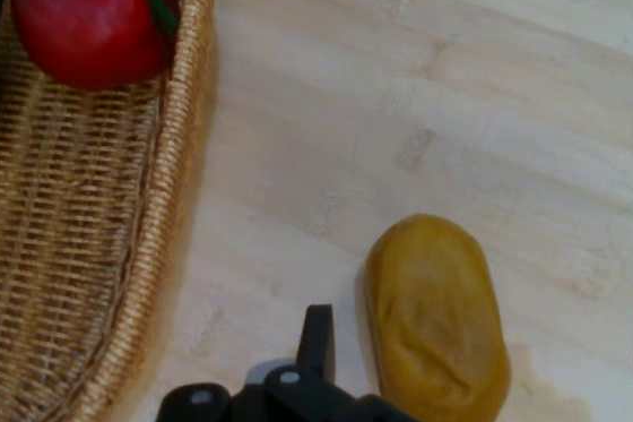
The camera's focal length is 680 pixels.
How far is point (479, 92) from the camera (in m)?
0.337
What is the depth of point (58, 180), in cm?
34.2
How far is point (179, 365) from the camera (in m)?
0.313
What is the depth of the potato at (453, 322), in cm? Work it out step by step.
Physical size ≈ 4.8 cm
Endpoints: (372, 337), (499, 314)
Size in the image = √((499 − 372)² + (337 − 314)²) = 129 px
Distance from the camera = focal length × physical size ÷ size in the image = 680 × 4.8 ÷ 129 = 25.3 cm
